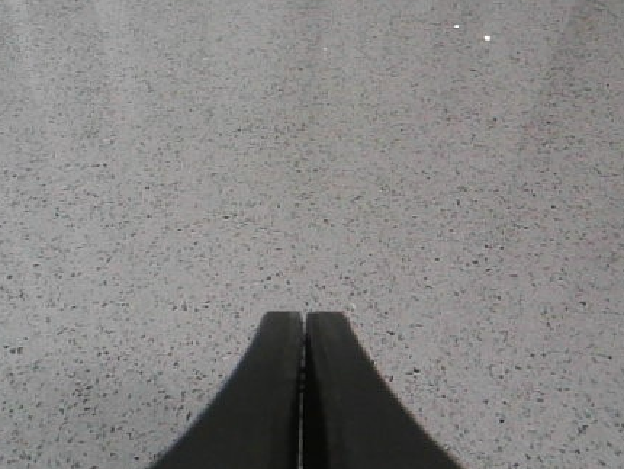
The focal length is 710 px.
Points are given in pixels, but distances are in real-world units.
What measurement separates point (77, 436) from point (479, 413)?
182mm

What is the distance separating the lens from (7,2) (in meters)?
0.565

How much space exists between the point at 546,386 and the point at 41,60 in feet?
1.322

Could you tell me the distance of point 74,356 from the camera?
35.0 cm

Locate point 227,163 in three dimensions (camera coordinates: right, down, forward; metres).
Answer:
(-0.054, -0.045, 0.449)

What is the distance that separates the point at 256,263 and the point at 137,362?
3.30 inches

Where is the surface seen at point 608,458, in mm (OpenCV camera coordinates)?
(131, 98, 327)

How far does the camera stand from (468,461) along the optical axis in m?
0.324

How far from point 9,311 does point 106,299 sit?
1.88 inches

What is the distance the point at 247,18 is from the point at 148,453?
1.196ft

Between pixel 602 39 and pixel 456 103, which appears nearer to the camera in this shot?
pixel 456 103

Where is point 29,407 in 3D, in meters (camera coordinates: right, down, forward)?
(-0.128, 0.078, 0.331)

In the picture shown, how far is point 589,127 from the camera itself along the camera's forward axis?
0.490 m

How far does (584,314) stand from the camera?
380 millimetres

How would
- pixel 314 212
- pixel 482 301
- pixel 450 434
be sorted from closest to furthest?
pixel 450 434 < pixel 482 301 < pixel 314 212

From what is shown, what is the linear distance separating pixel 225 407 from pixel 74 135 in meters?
0.412

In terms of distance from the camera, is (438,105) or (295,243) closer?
(295,243)

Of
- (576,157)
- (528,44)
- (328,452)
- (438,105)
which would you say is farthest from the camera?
(528,44)

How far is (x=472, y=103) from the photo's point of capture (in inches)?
19.76

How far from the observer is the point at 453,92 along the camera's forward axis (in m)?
0.510

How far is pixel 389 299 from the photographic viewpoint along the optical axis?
0.382m

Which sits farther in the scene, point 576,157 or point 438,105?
point 438,105

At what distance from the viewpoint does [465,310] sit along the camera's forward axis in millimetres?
379
